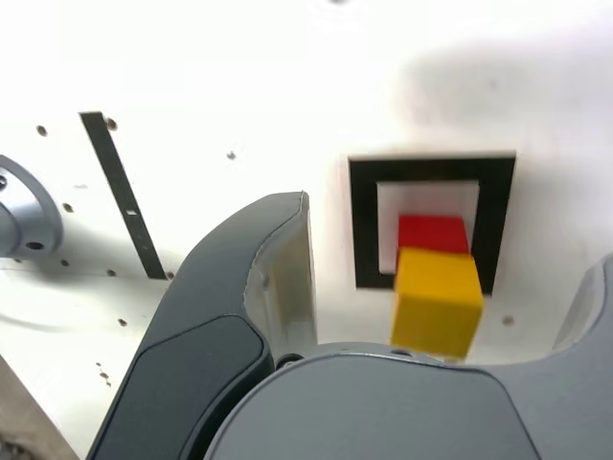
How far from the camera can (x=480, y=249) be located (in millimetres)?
250

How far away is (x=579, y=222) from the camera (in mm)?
226

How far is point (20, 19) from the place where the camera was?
0.785 ft

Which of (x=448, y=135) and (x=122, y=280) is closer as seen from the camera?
(x=448, y=135)

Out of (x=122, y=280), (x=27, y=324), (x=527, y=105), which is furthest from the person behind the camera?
(x=27, y=324)

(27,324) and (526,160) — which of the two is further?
(27,324)

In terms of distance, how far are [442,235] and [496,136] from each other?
64 mm

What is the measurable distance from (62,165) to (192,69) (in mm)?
146

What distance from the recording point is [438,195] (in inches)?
9.33

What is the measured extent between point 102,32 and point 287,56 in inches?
4.72

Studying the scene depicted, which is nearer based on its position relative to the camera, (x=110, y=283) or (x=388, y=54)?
(x=388, y=54)

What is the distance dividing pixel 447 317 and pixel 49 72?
297 millimetres

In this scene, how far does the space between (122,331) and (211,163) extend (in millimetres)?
238

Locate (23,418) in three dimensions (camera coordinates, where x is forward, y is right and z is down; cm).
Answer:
(219.4, -165.6, 111.0)

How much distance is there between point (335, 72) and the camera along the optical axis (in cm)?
21.3

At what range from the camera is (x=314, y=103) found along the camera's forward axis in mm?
225

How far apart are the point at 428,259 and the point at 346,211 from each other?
0.070 metres

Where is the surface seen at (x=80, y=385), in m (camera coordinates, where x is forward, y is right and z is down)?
(0.480, -0.288, 0.201)

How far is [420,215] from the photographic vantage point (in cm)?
24.6

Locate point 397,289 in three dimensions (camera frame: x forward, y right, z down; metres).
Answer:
(0.194, 0.049, 0.031)

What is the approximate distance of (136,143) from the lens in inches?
10.54

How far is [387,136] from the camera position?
22.5cm

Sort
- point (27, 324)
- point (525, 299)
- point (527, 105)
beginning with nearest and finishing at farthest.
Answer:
point (527, 105) → point (525, 299) → point (27, 324)
